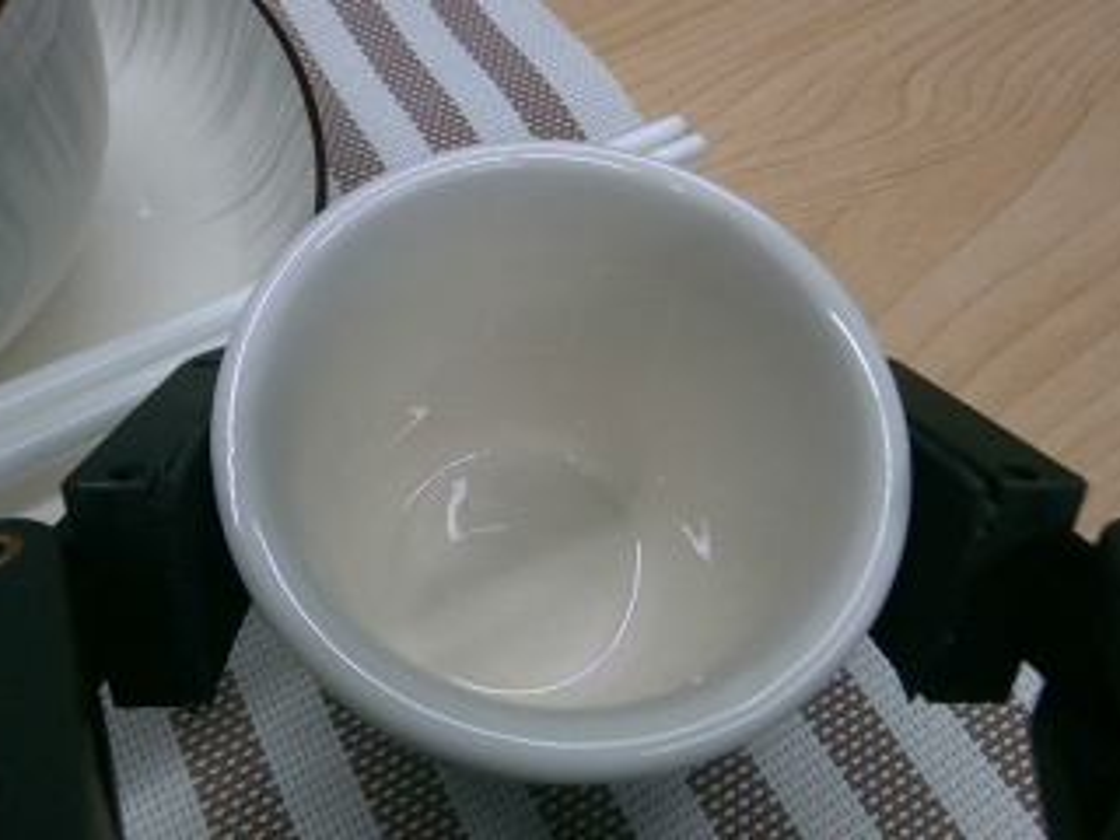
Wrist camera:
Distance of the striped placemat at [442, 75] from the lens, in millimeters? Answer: Roughly 184 mm from the viewpoint.
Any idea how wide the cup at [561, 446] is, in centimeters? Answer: Close to 7 cm.
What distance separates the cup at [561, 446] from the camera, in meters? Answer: It's 0.12 m away.
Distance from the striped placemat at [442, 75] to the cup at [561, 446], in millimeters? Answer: My estimate is 111 mm.
